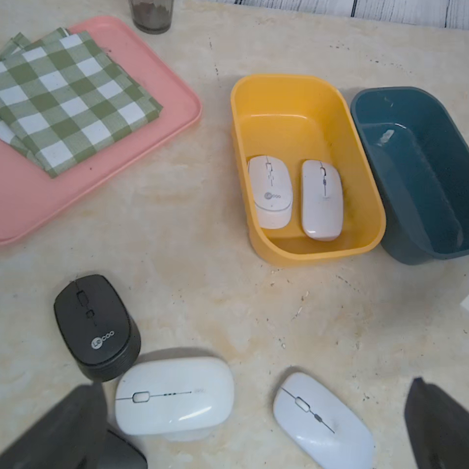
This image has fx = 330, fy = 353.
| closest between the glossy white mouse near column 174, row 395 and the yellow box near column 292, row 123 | The glossy white mouse. |
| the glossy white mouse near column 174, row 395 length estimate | 0.109 metres. |
